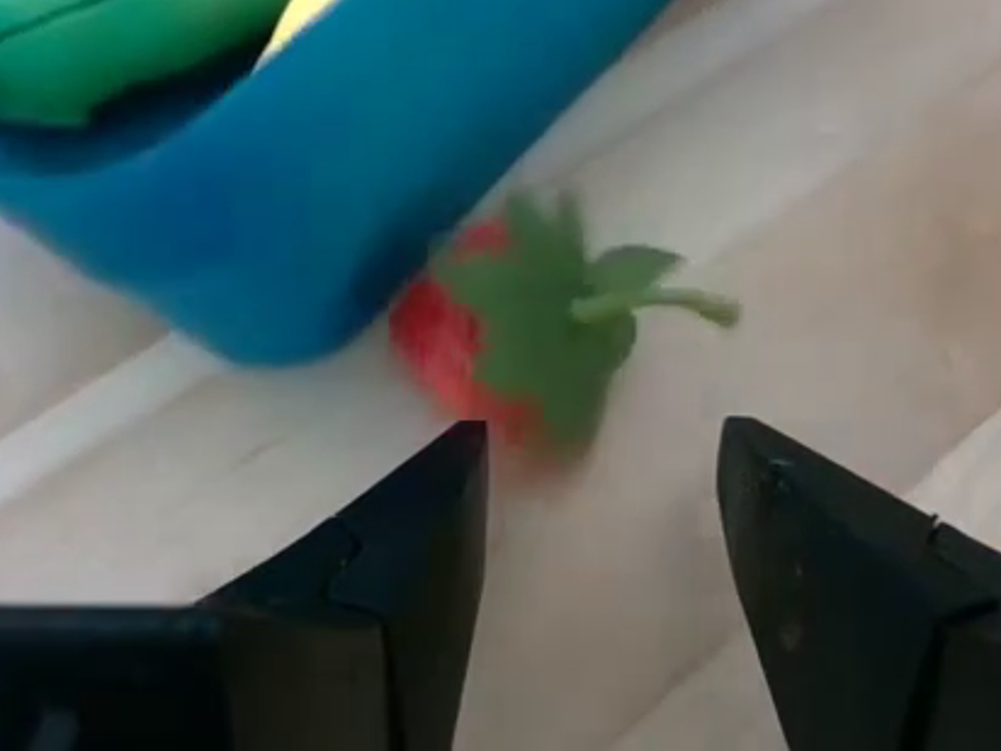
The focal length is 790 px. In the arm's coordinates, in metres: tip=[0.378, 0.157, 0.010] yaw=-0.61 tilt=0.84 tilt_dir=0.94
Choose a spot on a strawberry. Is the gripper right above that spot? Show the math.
Strawberry: pixel (513, 324)
Spot straight below the gripper: (576, 488)
Offset right in the picture ≈ -0.009 m
Offset up in the picture ≈ 0.020 m
Picture right, in the arm's axes = (cos(yaw), sin(yaw)) = (cos(-0.61), sin(-0.61)) = (0.820, -0.573)
Picture up, in the arm's axes = (-sin(yaw), cos(yaw)) = (0.573, 0.820)
Move = offset right × picture right + offset up × picture up = -0.009 × (0.820, -0.573) + 0.020 × (0.573, 0.820) = (0.004, 0.022) m
Target = tip + move = (0.378, 0.157) + (0.004, 0.022) = (0.382, 0.179) m
Length of the move = √(0.004² + 0.022²) = 0.022 m
Lined up (within 0.02 m)? 0.022 ≥ 0.02, so no
